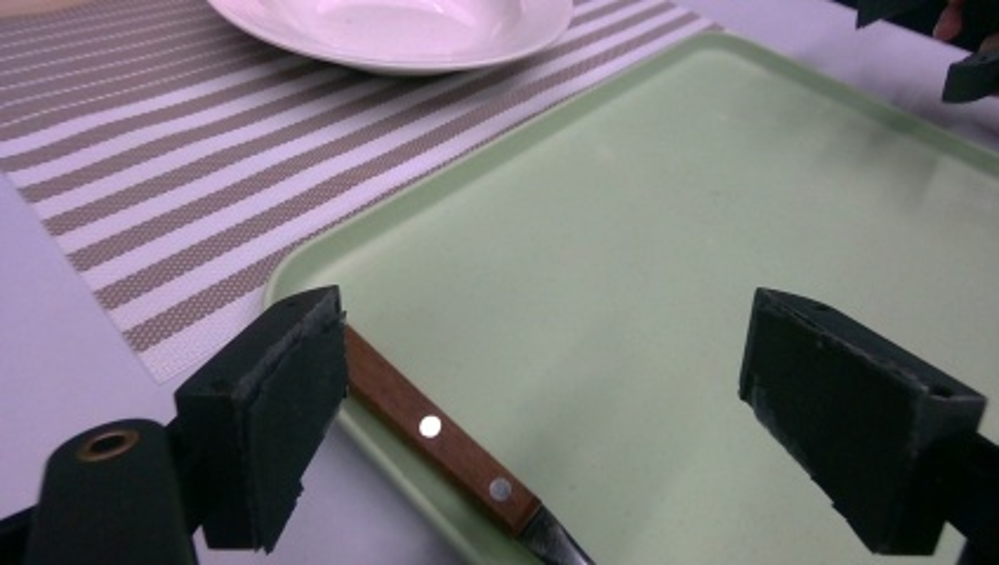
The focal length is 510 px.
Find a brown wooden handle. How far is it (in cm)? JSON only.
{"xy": [382, 389], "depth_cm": 16.3}
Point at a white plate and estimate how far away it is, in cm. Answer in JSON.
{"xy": [380, 36], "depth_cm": 31.1}
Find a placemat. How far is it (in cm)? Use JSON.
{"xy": [199, 147], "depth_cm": 23.6}
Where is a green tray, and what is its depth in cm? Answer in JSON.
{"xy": [550, 276], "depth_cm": 21.4}
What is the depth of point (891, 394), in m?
0.07
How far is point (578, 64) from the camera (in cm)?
33.6
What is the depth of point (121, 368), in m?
0.17
